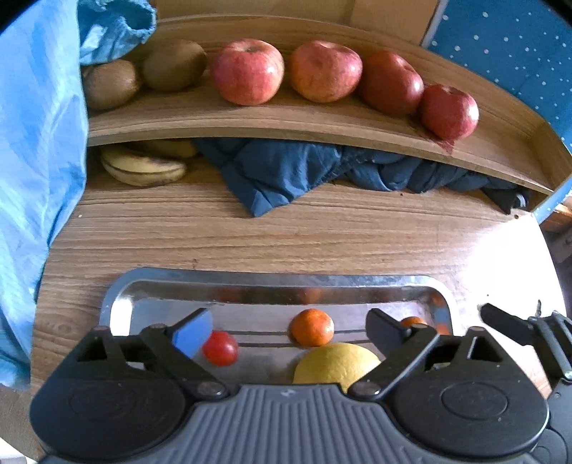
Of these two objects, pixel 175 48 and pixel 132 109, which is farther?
pixel 132 109

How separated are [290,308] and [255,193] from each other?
0.107m

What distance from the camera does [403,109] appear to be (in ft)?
0.699

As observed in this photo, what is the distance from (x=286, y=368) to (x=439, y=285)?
0.162 metres

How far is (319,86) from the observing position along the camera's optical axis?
0.635ft

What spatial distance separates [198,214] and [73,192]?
5.67 inches

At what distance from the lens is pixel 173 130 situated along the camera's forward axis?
193 mm

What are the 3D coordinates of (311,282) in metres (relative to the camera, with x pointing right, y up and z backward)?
(0.018, -0.029, -0.211)

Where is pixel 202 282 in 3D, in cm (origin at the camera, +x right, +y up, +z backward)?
(-6.8, -2.9, -19.7)

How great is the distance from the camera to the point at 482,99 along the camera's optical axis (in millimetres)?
244

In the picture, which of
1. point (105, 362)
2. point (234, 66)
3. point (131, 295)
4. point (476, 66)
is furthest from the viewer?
point (476, 66)

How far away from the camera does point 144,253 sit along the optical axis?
0.214 metres

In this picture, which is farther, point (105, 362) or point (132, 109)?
point (132, 109)

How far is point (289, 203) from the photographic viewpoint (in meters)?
0.253

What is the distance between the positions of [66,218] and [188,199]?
141 millimetres

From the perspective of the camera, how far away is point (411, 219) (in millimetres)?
267

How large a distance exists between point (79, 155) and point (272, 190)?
0.196 m

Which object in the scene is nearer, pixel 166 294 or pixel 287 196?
pixel 166 294

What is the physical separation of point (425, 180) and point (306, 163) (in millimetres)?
147

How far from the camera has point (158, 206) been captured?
0.765 ft

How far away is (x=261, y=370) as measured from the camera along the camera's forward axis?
191mm

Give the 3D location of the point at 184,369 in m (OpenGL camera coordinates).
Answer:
(-0.031, -0.036, -0.066)

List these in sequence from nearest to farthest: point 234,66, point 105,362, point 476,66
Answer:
point 105,362 → point 234,66 → point 476,66
